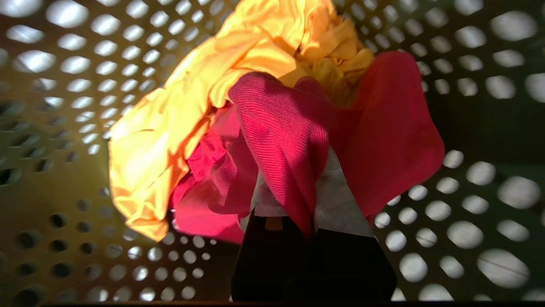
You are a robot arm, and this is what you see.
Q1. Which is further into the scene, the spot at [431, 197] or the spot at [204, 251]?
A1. The farther one is the spot at [204, 251].

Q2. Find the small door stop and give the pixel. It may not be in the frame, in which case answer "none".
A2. none

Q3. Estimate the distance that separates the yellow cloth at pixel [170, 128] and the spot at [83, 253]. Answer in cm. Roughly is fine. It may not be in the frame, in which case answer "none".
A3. 15 cm or so.

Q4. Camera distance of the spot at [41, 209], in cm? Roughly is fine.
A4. Close to 26 cm.

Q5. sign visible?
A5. Nope

